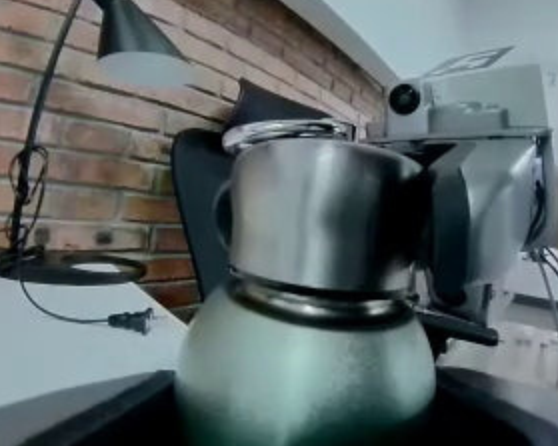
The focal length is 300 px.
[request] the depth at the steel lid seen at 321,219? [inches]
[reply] About 2.9 in
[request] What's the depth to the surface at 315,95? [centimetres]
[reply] About 90.1 cm
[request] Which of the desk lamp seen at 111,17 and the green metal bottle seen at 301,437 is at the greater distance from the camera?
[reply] The desk lamp
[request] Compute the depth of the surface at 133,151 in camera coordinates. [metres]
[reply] About 0.542 m
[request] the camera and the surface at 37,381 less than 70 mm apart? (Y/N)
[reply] N
